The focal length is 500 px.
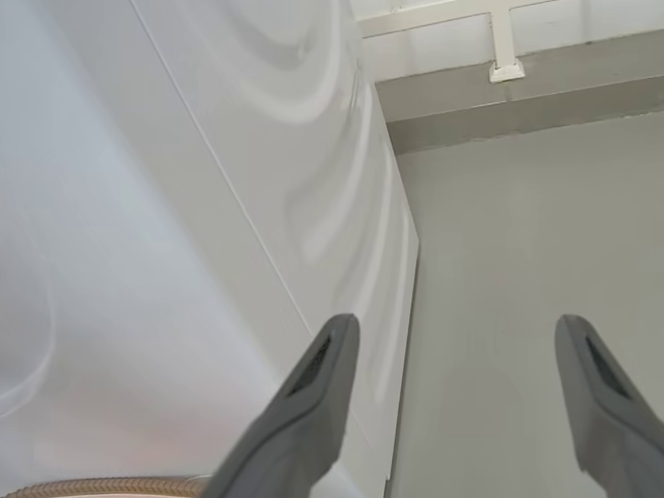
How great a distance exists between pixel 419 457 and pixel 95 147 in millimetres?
431

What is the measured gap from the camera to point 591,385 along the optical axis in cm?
7.6

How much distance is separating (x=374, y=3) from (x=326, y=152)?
33.57 inches

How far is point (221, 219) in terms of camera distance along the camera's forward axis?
29.4cm

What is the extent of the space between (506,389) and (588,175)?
1.617 feet

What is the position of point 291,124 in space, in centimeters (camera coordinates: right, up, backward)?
(-2.8, 9.3, -40.1)

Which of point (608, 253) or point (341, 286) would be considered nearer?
point (341, 286)

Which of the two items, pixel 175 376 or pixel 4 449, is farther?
pixel 4 449

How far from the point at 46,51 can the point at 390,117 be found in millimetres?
949

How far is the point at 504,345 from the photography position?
0.599 m

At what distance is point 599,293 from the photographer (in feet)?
2.002

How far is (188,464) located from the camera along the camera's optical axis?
0.421m

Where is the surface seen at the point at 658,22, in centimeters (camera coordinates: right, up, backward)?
(76.3, 54.5, -108.3)

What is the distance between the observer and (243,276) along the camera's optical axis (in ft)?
1.007

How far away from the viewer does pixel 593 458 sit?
0.240 ft

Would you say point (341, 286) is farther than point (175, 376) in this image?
Yes

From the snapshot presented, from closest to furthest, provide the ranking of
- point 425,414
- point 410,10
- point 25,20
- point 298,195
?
point 25,20 < point 298,195 < point 425,414 < point 410,10

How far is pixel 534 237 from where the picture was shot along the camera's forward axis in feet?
2.459

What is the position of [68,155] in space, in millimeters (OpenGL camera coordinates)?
(-112, 40, -248)

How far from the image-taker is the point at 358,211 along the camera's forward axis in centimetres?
53.2

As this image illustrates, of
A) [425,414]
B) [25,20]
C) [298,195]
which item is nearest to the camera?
[25,20]

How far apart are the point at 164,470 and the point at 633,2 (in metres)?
1.296

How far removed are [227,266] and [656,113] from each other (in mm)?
1003
